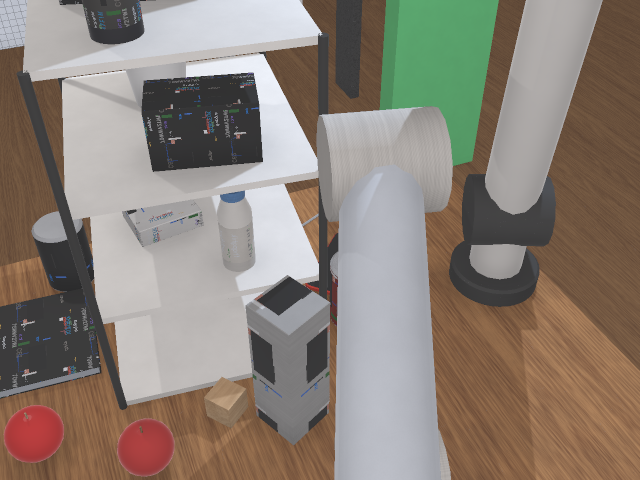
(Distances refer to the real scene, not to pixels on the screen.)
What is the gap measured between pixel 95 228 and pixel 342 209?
52.0cm

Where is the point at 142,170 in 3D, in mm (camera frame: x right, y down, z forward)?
(-199, -78, 788)

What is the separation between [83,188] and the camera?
76.2 centimetres

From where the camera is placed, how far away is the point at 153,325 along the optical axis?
3.412 feet

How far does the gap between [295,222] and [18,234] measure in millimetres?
1778

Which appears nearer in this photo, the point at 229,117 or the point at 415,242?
the point at 415,242

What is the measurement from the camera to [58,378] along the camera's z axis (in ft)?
3.166

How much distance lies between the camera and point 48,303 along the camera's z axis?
1.068 metres

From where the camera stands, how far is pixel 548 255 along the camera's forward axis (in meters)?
2.345

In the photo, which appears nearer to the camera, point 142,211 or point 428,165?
point 428,165

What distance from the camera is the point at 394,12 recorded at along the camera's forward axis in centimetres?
224.8

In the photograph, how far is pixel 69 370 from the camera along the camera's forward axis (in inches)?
38.17

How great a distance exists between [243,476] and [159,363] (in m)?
0.214

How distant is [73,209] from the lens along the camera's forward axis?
73.4 centimetres

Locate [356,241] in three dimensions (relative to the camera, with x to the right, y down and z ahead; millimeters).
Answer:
(27, 1, 521)

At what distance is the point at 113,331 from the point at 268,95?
422mm

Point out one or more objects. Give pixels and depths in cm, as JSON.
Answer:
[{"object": "block", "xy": [226, 402], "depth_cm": 89.8}, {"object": "can", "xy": [60, 252], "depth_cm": 104.9}]

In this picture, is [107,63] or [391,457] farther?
[107,63]
